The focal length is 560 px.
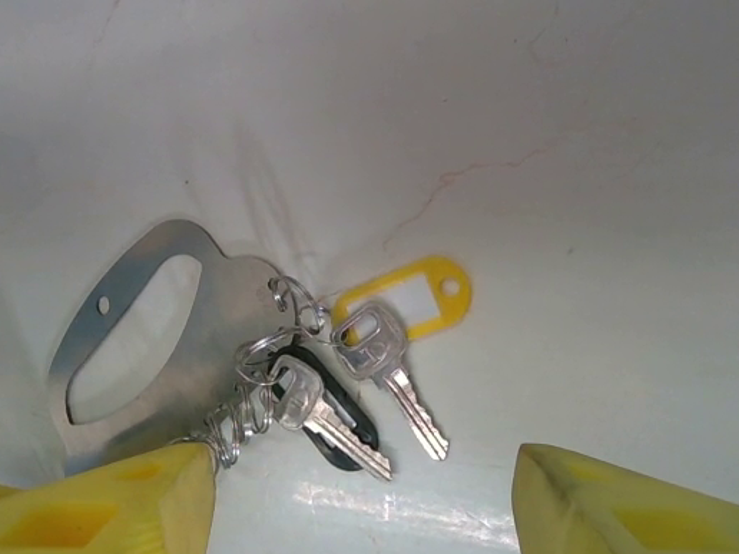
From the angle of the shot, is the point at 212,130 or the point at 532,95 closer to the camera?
the point at 532,95

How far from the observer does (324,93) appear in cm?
18.8

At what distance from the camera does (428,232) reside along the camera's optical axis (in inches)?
6.86

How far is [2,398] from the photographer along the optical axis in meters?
0.27

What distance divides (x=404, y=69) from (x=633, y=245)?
8.6cm

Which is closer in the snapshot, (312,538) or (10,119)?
(312,538)

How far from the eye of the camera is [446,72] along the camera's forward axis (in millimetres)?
170

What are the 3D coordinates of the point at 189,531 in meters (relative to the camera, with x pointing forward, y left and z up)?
(0.083, 0.027, -0.038)

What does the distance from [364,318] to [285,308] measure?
3.1 centimetres

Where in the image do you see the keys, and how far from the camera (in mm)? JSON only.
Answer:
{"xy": [367, 358], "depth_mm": 184}

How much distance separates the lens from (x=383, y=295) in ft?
0.60

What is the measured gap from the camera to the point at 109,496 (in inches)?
2.82

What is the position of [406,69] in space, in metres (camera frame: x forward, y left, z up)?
(0.176, -0.011, 0.065)

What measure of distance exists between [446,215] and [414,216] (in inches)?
0.40

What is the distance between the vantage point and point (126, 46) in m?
0.23

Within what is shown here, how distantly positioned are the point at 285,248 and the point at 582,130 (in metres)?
0.10

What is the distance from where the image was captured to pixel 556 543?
7.7cm

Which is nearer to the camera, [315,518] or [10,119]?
[315,518]
